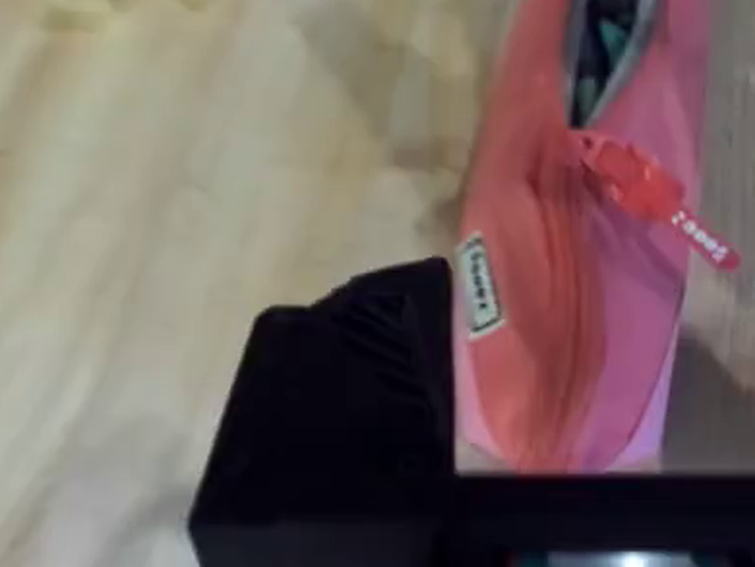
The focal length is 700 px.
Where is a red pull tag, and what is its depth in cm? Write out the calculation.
Pixel: (641, 188)
Edges: (639, 217), (673, 178)
Size in the image = √((673 - 639)² + (217 - 178)²) = 52 px
Physical size ≈ 1.6 cm
Distance = focal length · physical size / size in the image = 700 · 1.6 / 52 = 21.5 cm
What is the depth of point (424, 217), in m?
0.314
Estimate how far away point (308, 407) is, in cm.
11.8
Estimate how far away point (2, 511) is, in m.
0.262
